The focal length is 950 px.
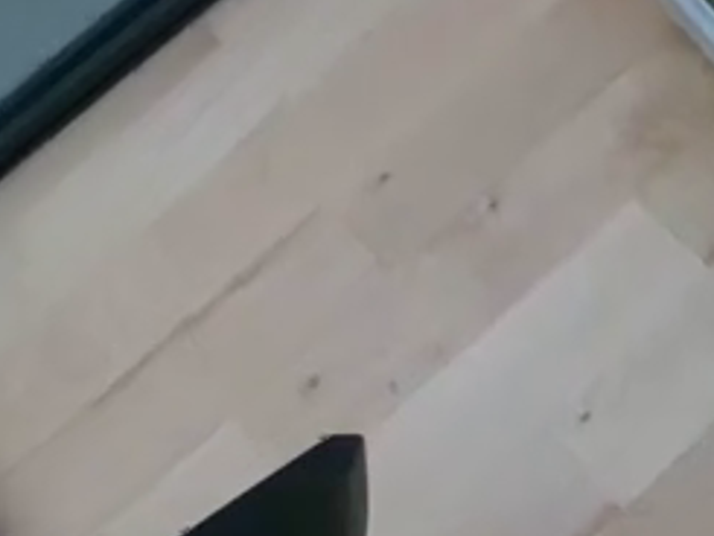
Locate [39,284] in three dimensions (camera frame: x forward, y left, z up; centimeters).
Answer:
(44.7, 14.1, -0.8)

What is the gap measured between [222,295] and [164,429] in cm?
6.3

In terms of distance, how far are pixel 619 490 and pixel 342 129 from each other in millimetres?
202

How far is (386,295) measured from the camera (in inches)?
16.25

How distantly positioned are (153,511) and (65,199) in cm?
15.0

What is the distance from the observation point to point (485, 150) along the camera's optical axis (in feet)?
1.385

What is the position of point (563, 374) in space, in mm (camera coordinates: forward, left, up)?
(388, -88, -45)

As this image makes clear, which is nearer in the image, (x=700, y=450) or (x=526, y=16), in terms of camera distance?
(x=700, y=450)

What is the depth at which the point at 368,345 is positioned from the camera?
40.8 centimetres

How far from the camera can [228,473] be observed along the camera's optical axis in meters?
0.405

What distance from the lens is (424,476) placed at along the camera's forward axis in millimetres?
388

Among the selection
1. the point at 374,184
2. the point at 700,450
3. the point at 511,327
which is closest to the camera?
the point at 700,450

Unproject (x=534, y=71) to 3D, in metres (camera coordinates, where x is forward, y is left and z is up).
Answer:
(0.428, -0.082, 0.089)

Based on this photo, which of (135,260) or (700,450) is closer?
(700,450)

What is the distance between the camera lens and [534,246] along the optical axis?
40.6 cm

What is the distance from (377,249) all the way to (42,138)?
0.166 m

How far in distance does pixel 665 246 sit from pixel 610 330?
0.044m

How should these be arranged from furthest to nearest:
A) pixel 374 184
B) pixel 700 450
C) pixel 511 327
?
pixel 374 184
pixel 511 327
pixel 700 450

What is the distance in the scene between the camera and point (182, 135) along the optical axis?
0.453m

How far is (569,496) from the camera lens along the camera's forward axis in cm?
37.4

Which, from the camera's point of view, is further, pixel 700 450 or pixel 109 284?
pixel 109 284

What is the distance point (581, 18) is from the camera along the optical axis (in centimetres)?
43.0

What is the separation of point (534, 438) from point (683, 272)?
0.313 ft
